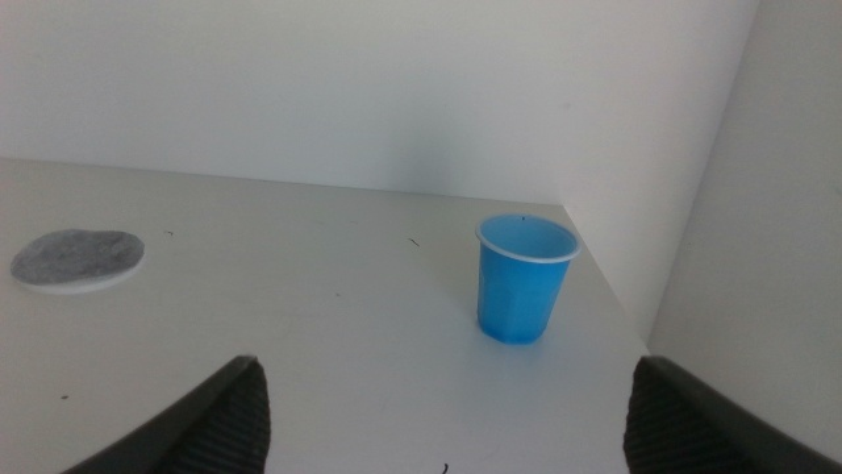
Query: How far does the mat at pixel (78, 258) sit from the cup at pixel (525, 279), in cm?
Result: 33.8
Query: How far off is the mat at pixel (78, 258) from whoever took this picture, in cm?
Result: 45.8
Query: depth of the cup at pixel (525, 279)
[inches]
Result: 15.1
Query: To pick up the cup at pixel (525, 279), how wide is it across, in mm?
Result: 56
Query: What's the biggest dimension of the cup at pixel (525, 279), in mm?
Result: 92
